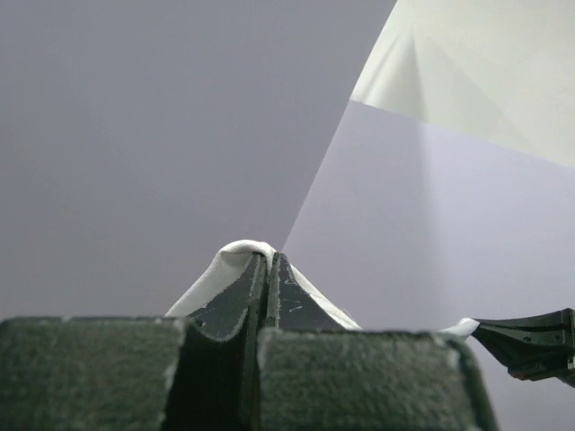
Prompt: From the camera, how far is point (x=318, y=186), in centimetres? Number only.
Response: 116.9

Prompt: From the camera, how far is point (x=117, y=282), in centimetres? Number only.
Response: 84.9

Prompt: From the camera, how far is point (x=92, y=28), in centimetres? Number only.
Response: 59.4

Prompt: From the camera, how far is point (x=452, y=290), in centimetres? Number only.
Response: 88.1

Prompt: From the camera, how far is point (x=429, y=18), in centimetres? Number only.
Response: 131.2

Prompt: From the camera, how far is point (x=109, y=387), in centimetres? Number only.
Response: 3.0

